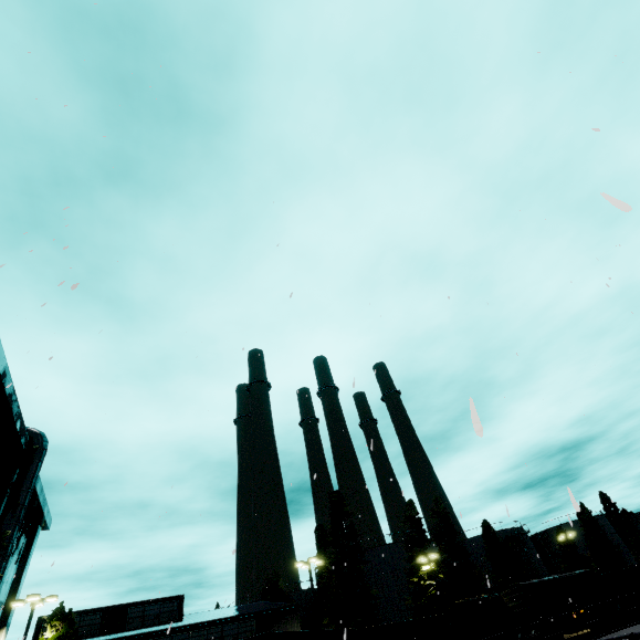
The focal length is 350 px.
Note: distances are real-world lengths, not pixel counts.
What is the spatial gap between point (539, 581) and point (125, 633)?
3725 cm

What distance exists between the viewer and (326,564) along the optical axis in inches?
1666

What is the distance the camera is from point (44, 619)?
27.5 m

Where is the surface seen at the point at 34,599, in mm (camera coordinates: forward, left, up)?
(22480, 18483, -18204)

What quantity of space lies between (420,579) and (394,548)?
7.47 metres

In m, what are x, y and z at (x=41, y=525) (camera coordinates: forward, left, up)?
(26.89, 21.44, -15.92)

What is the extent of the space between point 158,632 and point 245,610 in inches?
318

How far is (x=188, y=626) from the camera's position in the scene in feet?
91.2

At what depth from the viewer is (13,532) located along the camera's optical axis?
17531mm

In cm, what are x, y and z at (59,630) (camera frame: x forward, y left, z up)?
(2338, 1764, -2109)

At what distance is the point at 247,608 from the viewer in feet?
112

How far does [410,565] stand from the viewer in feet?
147

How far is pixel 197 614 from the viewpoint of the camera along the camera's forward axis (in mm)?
36121

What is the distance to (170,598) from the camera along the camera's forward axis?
31.1 metres

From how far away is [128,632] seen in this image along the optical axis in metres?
27.9
